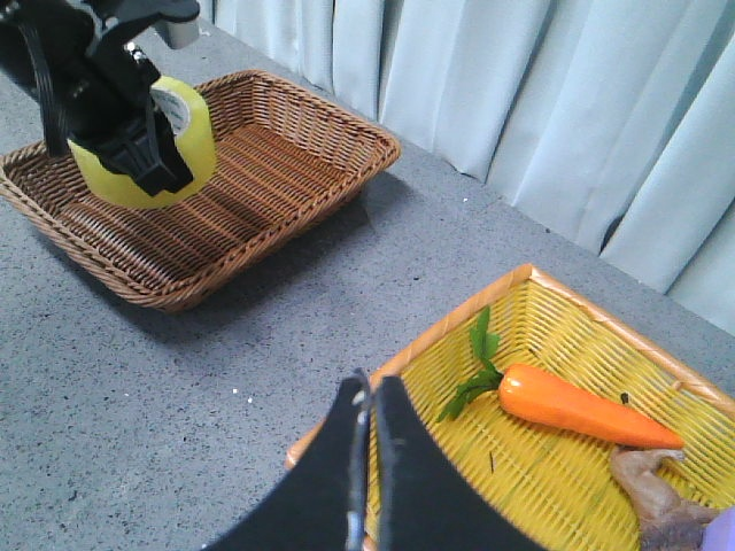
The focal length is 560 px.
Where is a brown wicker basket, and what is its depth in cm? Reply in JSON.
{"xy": [296, 155], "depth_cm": 66.4}
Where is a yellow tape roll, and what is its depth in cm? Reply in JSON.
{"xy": [185, 108], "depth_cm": 45.0}
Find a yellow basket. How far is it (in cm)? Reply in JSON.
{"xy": [544, 476], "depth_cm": 42.0}
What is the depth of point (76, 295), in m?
0.486
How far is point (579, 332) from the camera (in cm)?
47.4
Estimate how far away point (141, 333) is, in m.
0.469
